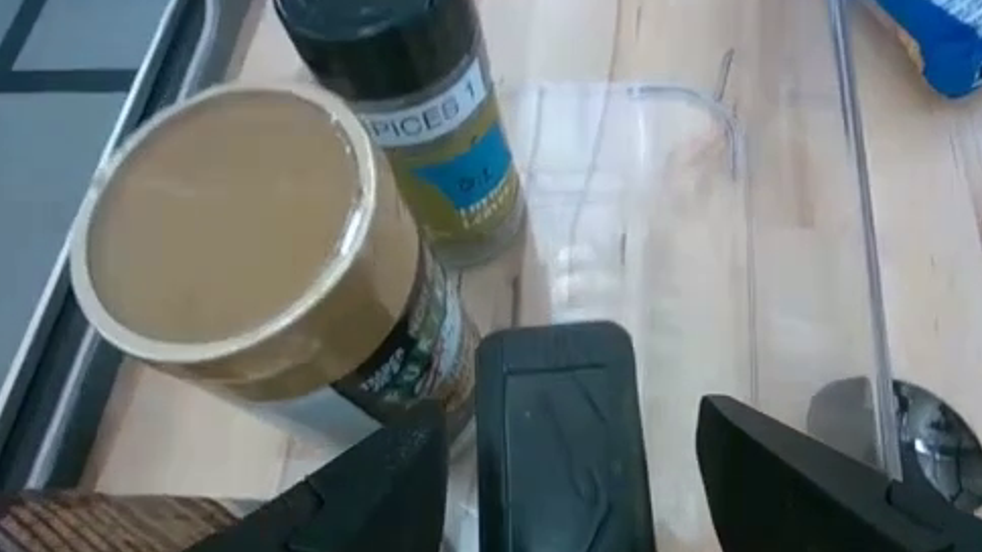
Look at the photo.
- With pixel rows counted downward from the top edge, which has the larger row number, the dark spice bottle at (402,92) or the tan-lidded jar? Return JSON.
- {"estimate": "the tan-lidded jar"}
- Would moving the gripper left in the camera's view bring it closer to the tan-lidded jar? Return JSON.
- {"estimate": "yes"}
